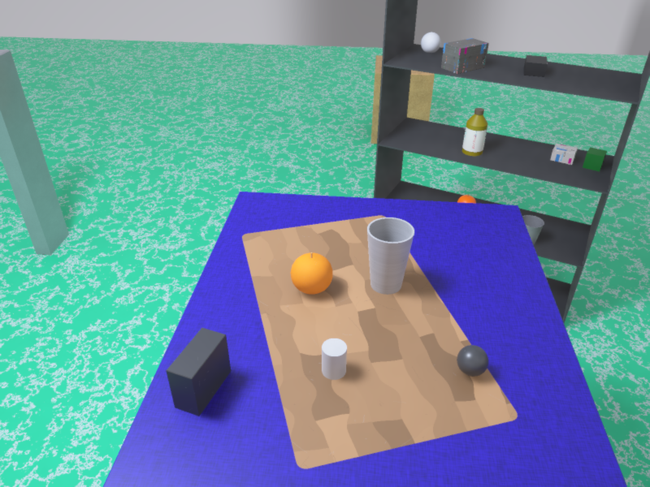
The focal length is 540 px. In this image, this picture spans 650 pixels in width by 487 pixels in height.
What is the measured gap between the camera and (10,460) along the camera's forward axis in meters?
1.490

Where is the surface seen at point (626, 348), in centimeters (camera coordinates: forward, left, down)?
(184.9, -103.3, 36.0)

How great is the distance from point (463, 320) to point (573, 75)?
1143 millimetres

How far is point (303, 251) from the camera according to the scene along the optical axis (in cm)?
100.3

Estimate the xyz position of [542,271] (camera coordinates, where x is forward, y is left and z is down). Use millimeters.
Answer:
(955, -384, 50)

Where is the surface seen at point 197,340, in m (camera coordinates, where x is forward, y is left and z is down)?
(0.711, 0.168, 0.128)

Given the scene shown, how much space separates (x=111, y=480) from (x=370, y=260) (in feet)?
1.572

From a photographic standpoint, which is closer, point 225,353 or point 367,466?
point 367,466

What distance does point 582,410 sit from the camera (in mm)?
709

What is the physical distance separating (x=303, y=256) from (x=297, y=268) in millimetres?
26

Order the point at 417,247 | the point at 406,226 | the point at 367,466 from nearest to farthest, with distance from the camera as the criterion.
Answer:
the point at 367,466, the point at 406,226, the point at 417,247

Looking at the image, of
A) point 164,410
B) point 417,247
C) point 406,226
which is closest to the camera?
point 164,410

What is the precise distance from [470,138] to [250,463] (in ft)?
4.630

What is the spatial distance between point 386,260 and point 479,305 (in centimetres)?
17.4

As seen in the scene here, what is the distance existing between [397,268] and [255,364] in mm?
271

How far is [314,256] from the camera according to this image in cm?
87.9

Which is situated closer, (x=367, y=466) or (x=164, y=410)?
(x=367, y=466)

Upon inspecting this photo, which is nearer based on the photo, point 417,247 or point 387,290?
point 387,290

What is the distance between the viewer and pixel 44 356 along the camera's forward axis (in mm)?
1809

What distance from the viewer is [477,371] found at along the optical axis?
732mm

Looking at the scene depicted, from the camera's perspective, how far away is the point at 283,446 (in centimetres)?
66.3

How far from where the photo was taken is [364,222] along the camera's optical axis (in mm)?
1085

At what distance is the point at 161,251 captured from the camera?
2.312 meters
